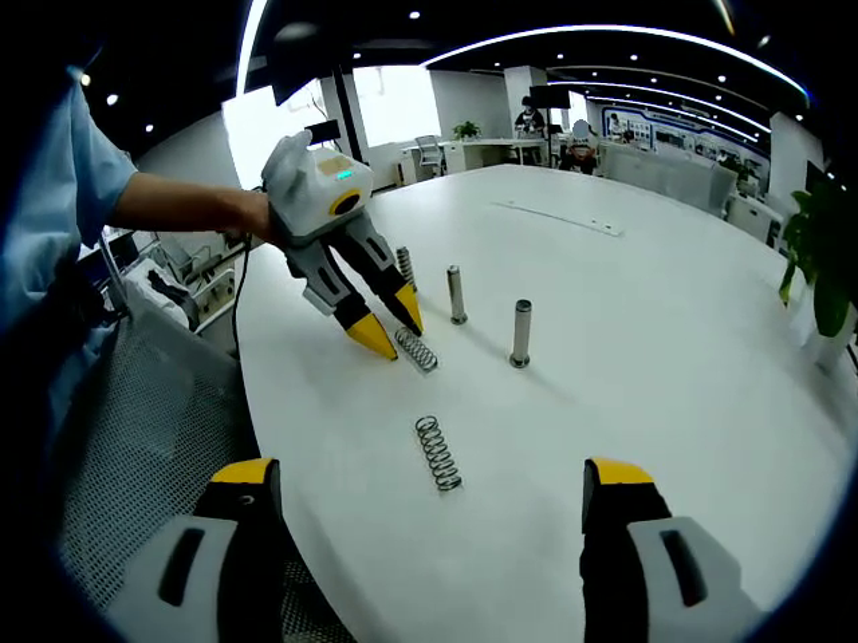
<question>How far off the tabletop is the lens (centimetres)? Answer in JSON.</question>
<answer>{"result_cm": 17.4}</answer>
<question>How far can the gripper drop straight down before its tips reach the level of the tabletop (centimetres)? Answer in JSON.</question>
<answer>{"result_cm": 4.7}</answer>
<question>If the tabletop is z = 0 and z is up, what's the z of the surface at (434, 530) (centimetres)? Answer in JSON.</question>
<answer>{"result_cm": 0.0}</answer>
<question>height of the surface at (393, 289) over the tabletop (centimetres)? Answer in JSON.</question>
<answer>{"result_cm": 4.8}</answer>
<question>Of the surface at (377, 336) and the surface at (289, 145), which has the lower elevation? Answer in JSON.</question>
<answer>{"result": "surface at (377, 336)"}</answer>
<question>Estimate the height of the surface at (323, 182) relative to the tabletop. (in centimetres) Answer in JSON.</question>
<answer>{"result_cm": 15.8}</answer>
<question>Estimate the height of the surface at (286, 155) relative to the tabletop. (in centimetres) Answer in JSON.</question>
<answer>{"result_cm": 18.6}</answer>
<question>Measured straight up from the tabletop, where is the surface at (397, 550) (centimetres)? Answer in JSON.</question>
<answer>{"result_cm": 0.0}</answer>
